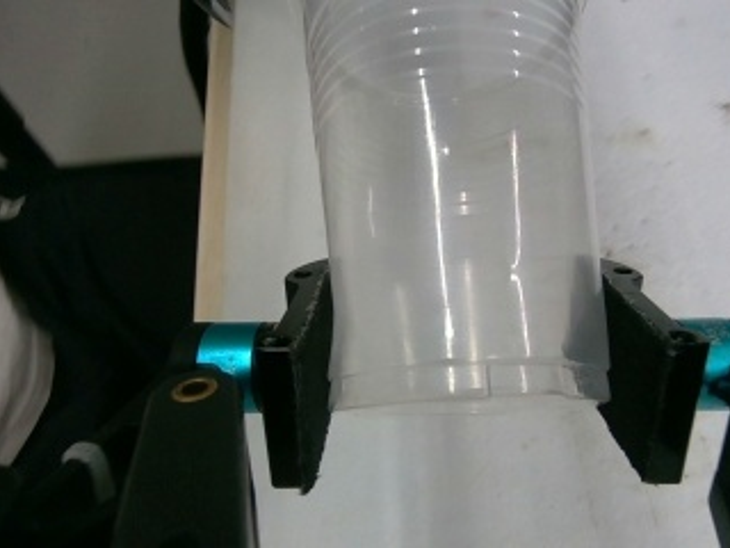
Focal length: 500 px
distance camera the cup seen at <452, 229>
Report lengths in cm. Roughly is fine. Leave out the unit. 8
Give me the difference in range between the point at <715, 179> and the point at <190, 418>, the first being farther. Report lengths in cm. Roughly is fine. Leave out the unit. 17
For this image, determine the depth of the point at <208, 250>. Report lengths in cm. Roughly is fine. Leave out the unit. 23
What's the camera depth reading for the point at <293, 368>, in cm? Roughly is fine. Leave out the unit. 8
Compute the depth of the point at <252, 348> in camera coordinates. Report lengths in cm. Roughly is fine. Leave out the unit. 8
